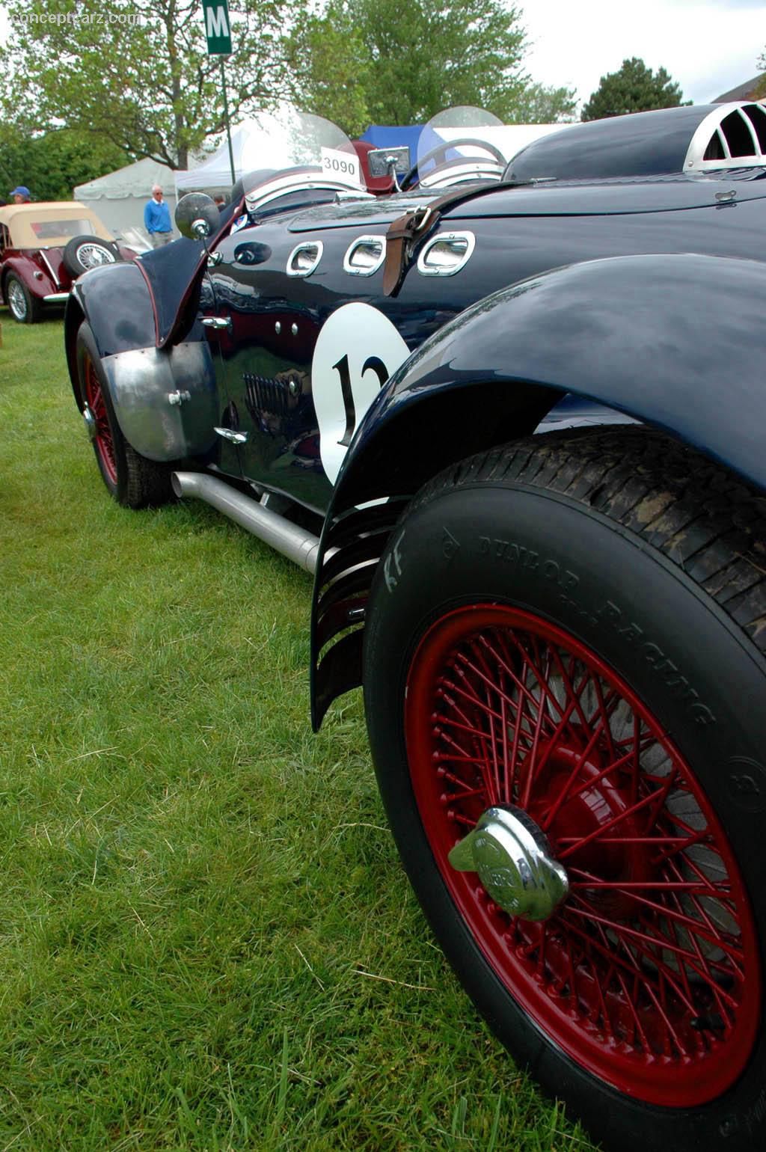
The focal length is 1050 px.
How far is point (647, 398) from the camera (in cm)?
76.5
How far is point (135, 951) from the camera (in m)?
1.079
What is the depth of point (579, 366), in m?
0.801
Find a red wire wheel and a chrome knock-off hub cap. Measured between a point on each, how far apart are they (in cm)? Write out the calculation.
Red wire wheel: at (612, 842), depth ~ 85.7 cm
Chrome knock-off hub cap: at (513, 863), depth ~ 86.7 cm
Offset in the image plane ~ 8.2 cm
Depth offset = 86.7 - 85.7 = 1.0 cm
Total distance = sqrt(offset in the image plane**2 + depth offset**2) = sqrt(8.2**2 + 1.0**2) = 8.3 cm
